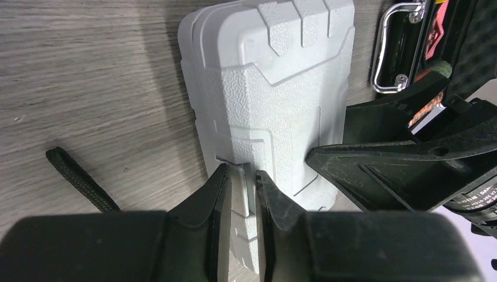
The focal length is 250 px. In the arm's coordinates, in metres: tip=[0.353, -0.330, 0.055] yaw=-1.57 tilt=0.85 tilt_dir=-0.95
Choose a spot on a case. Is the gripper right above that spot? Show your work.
Case: pixel (270, 88)
Where the gripper would land: (243, 172)
Error right in the picture ≈ 0.013 m
Error up in the picture ≈ 0.049 m
Picture right, in the arm's axes = (cos(yaw), sin(yaw)) = (cos(-1.57), sin(-1.57)) = (0.001, -1.000)
Picture up, in the arm's axes = (-sin(yaw), cos(yaw)) = (1.000, 0.001)
Move = error right * picture right + error up * picture up = 0.013 * (0.001, -1.000) + 0.049 * (1.000, 0.001) = (0.049, -0.013) m
Goal = tip + move = (0.353, -0.330) + (0.049, -0.013) = (0.402, -0.343) m
Distance to move = sqrt(0.049^2 + (-0.013)^2) = 0.051 m
Lined up (within 0.02 m)? 0.051 >= 0.02, so no
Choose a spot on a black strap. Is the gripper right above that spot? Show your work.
Black strap: pixel (82, 179)
Where the gripper would land: (243, 172)
Error right in the picture ≈ -0.074 m
Error up in the picture ≈ 0.011 m (measured parallel to the ground, though from here the point appears below the landing spot)
Picture right, in the arm's axes = (cos(yaw), sin(yaw)) = (cos(-1.57), sin(-1.57)) = (0.001, -1.000)
Picture up, in the arm's axes = (-sin(yaw), cos(yaw)) = (1.000, 0.001)
Move = error right * picture right + error up * picture up = -0.074 * (0.001, -1.000) + 0.011 * (1.000, 0.001) = (0.011, 0.074) m
Goal = tip + move = (0.353, -0.330) + (0.011, 0.074) = (0.364, -0.256) m
Distance to move = sqrt(0.011^2 + 0.074^2) = 0.075 m
Lined up (within 0.02 m)? 0.075 >= 0.02, so no
